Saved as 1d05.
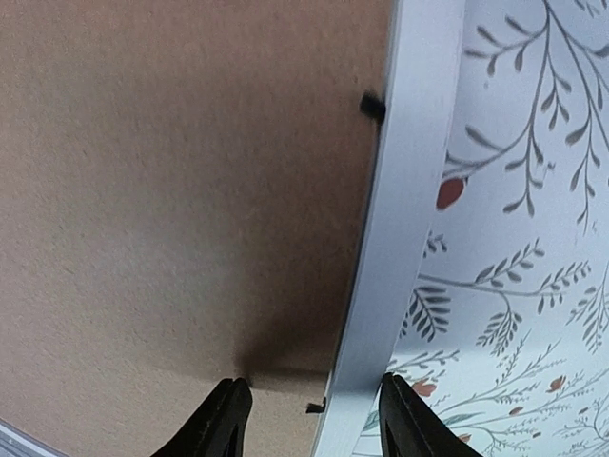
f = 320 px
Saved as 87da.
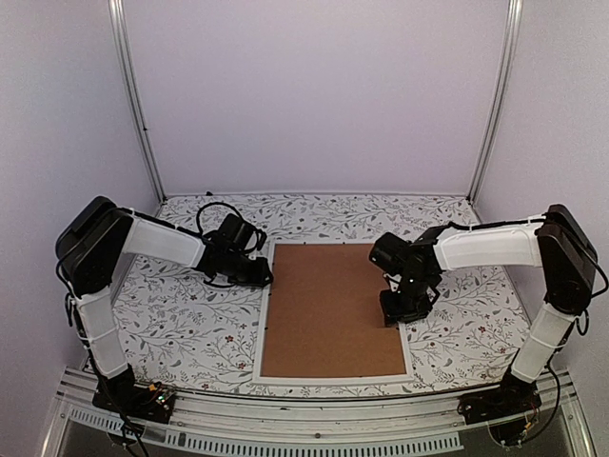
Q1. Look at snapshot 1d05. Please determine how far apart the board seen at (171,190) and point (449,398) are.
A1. approximately 131 mm

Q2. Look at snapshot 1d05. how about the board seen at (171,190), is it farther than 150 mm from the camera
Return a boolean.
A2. false

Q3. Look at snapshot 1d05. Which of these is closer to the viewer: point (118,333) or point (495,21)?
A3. point (495,21)

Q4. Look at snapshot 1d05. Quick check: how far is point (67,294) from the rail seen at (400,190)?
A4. approximately 113 mm

